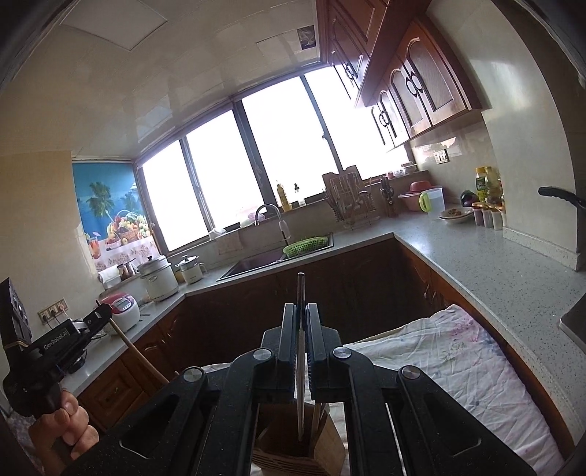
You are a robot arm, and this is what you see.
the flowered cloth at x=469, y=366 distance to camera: 0.3 m
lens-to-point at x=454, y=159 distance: 1.0 m
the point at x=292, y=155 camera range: 1.8 m
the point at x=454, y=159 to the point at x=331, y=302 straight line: 1.2 m
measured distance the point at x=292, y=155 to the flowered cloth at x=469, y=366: 1.9 m
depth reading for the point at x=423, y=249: 0.8 m
